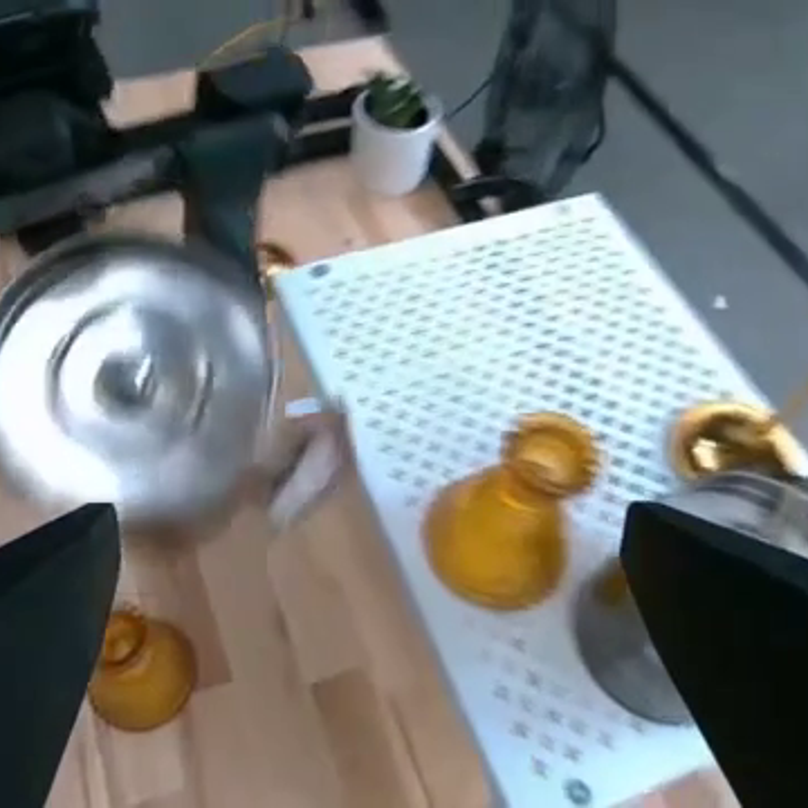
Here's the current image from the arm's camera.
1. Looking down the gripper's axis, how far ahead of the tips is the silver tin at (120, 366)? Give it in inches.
3.0
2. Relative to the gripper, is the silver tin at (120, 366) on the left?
yep
